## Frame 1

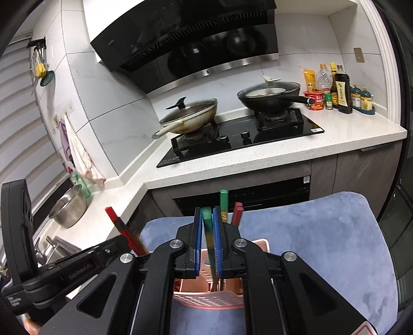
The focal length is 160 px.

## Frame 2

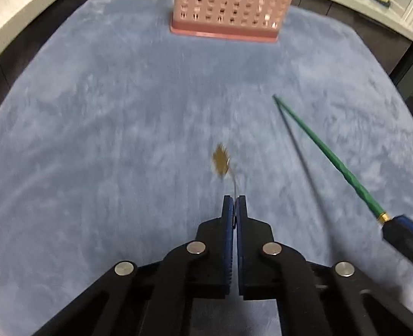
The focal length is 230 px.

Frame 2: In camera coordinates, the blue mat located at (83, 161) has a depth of 8 in.
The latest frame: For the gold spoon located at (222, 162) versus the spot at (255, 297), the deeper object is the gold spoon located at (222, 162).
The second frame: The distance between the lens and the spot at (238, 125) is 10 in.
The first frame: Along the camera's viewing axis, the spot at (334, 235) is 10 in out.
